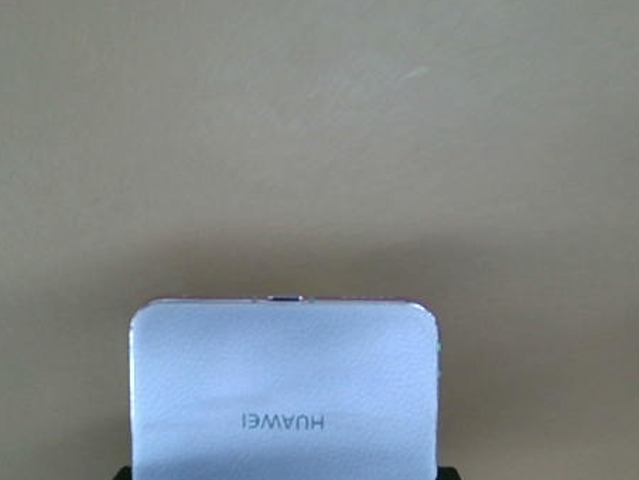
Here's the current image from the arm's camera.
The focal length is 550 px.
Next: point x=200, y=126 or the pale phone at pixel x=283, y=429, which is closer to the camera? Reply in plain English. Looking at point x=200, y=126 and the pale phone at pixel x=283, y=429, what sits nearer the lens is the pale phone at pixel x=283, y=429.
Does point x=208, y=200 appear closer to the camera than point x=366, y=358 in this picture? No.
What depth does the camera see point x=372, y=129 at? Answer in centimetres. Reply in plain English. The estimated depth of point x=372, y=129 from the camera is 20.3 centimetres.
